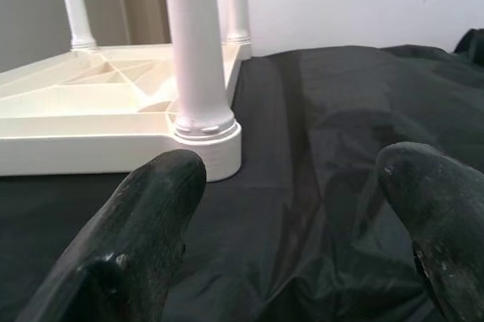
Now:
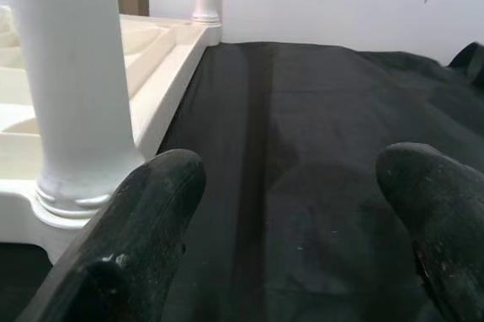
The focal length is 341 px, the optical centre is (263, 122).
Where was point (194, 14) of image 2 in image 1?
[228, 36]
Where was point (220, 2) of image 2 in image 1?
[248, 23]
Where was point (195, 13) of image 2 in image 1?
[229, 35]
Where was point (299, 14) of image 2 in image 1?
[315, 25]
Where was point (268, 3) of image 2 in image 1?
[288, 19]
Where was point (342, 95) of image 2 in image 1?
[356, 78]
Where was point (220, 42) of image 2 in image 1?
[251, 56]
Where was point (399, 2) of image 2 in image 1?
[400, 3]
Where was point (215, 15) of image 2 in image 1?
[246, 34]
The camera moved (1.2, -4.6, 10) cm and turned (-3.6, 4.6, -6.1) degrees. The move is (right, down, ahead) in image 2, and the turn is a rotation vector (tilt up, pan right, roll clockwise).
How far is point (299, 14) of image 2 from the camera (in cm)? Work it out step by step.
Match in image 1: (315, 25)
Lens distortion: small
Without the rotation = (315, 25) rotated by (3.6, -4.6, 6.1) degrees = (299, 7)
Parallax in y = 7 − 14 = -7 px, too small to triangulate
Estimated depth ≈ 57.7 cm
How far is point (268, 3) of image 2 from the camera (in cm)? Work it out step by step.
Match in image 1: (288, 19)
Lens distortion: small
Without the rotation = (288, 19) rotated by (3.6, -4.6, 6.1) degrees = (273, -3)
Parallax in y = -3 − 3 = -6 px, too small to triangulate
Estimated depth ≈ 56.8 cm
